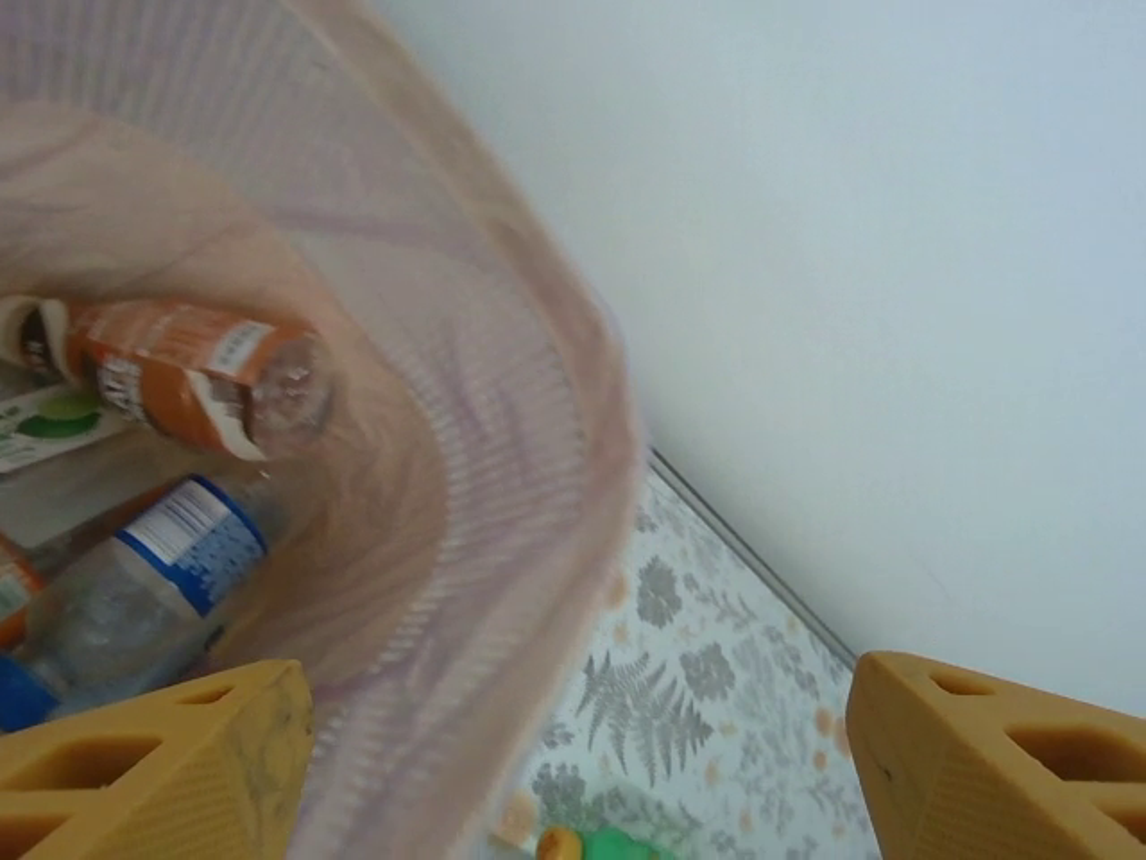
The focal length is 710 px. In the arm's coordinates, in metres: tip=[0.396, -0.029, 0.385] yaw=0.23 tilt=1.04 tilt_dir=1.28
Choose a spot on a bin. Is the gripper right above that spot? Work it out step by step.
Bin: pixel (582, 404)
Where the gripper would land: (119, 723)
Error right in the picture ≈ 0.082 m
Error up in the picture ≈ 0.102 m
Picture right, in the arm's axes = (cos(yaw), sin(yaw)) = (cos(0.23), sin(0.23)) = (0.974, 0.228)
Picture up, in the arm's axes = (-sin(yaw), cos(yaw)) = (-0.228, 0.974)
Move = error right * picture right + error up * picture up = 0.082 * (0.974, 0.228) + 0.102 * (-0.228, 0.974) = (0.057, 0.118) m
Goal = tip + move = (0.396, -0.029) + (0.057, 0.118) = (0.453, 0.089) m
Distance to move = sqrt(0.057^2 + 0.118^2) = 0.131 m
Lined up (within 0.02 m)? 0.131 >= 0.02, so no
